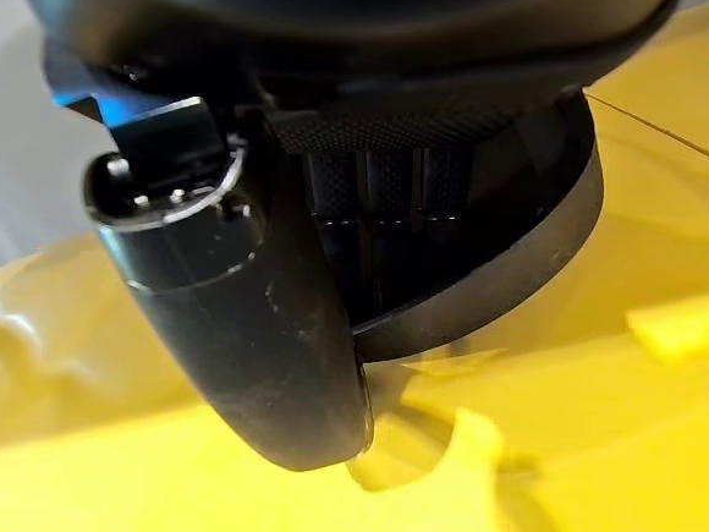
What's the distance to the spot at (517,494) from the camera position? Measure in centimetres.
9.4

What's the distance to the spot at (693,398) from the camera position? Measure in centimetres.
9.7

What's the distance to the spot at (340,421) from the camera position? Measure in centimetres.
7.7

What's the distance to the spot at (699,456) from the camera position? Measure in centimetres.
8.7

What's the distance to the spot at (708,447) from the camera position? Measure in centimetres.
8.8

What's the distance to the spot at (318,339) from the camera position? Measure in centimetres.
6.8

